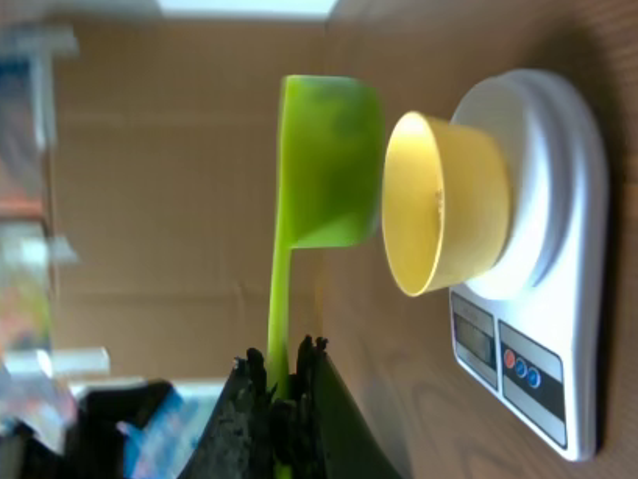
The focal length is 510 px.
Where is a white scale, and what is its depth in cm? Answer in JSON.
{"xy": [524, 309], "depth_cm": 30.4}
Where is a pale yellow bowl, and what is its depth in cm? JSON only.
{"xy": [448, 200], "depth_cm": 27.4}
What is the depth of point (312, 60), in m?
1.079
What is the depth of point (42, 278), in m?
1.112
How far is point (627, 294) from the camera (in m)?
0.253
